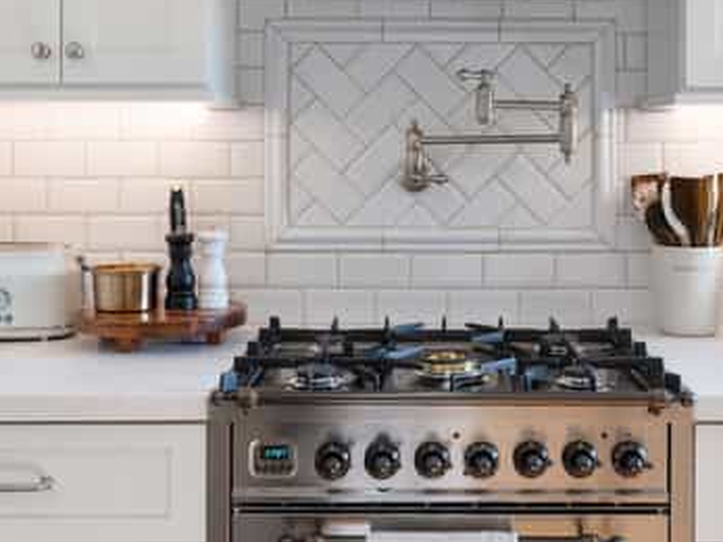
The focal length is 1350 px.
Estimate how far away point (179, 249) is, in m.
2.86
